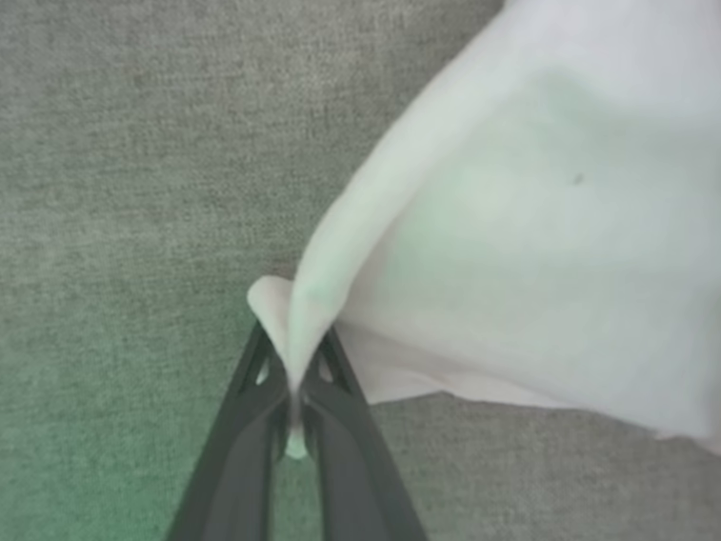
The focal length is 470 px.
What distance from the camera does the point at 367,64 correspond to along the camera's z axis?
0.089 m

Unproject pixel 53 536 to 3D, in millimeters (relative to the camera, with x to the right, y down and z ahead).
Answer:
(-60, 53, 87)

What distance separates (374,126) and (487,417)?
0.207ft

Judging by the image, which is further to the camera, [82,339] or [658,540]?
[658,540]

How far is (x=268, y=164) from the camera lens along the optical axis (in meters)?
0.086

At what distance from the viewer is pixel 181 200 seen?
8.5 centimetres

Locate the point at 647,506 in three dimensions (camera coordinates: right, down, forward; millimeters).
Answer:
(62, 51, 111)

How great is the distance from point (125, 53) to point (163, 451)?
0.256 feet

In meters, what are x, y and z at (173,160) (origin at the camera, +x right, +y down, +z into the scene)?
(-0.035, -0.021, 0.084)

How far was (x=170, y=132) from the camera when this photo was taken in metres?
0.084

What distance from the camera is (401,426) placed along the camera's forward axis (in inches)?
3.88

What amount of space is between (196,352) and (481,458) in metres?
0.062

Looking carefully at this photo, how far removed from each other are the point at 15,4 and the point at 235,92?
0.048 metres

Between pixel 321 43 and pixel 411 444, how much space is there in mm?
82

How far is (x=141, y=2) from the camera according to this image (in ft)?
0.271

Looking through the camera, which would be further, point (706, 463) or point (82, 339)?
point (706, 463)

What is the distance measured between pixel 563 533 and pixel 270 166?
10.0 centimetres

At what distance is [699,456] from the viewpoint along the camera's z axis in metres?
0.111

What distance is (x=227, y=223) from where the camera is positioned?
0.086 m

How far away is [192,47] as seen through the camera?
0.084m

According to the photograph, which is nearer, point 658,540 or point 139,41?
point 139,41
